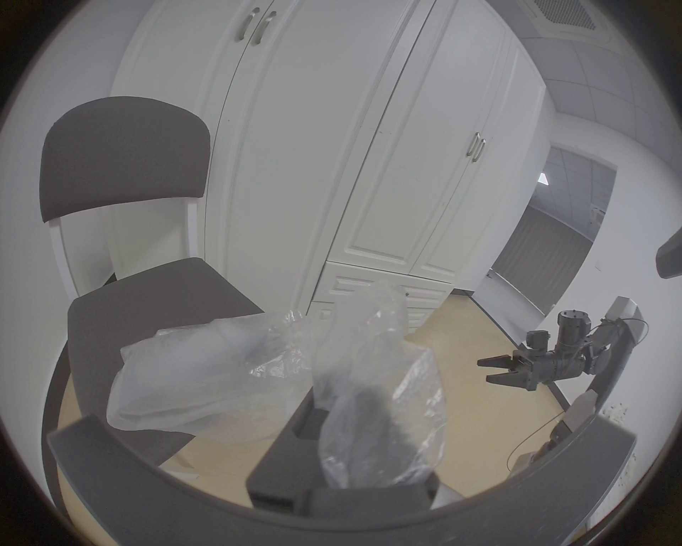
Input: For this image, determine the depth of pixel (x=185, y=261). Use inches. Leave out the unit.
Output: 15.2
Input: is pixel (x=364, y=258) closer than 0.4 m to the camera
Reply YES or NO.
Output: NO
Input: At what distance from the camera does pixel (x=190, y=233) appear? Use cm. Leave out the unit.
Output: 39.6
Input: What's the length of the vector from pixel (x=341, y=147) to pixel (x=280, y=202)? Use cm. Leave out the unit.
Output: 22.9
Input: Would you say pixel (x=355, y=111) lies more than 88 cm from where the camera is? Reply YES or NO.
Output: NO
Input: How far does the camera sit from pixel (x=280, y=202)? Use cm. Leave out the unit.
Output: 48.6
